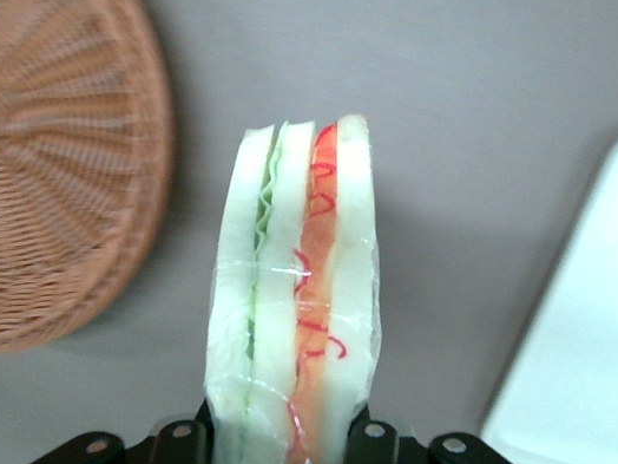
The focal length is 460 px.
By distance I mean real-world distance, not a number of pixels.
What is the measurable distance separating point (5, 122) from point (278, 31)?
0.189 m

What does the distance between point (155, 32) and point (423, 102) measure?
0.176m

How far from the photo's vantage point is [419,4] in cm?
27.8

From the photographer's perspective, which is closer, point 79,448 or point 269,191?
point 79,448

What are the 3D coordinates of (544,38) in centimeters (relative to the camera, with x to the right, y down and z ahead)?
(14.3, -11.7, 27.4)

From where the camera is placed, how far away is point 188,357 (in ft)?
1.137

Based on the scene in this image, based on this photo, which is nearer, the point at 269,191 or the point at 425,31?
the point at 269,191

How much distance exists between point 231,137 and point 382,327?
0.168 metres

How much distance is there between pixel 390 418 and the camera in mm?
340

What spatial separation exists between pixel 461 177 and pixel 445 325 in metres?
0.104

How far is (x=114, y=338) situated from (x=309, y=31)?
260 millimetres

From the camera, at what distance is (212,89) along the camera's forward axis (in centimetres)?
30.1

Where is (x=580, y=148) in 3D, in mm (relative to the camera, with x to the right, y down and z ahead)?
(173, -53, 284)

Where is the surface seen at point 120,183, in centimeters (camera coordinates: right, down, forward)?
(-12.3, -3.1, 30.5)

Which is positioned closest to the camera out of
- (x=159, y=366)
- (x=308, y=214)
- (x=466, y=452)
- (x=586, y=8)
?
(x=466, y=452)

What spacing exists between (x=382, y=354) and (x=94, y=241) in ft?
0.709

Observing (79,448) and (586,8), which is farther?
(586,8)

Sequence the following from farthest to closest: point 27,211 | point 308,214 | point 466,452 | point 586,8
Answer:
point 27,211
point 586,8
point 308,214
point 466,452

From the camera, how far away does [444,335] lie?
0.321 m

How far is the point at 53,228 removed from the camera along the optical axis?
1.047 feet

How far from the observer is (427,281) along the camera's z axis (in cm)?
31.4

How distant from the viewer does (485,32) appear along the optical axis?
277mm

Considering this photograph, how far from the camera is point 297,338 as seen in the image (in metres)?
0.120
